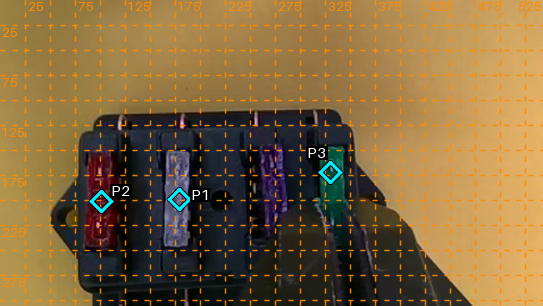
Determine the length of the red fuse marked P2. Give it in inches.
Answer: 0.9in
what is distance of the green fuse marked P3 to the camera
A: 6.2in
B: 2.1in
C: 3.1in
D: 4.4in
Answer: D
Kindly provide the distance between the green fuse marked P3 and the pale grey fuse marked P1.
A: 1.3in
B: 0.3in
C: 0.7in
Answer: A
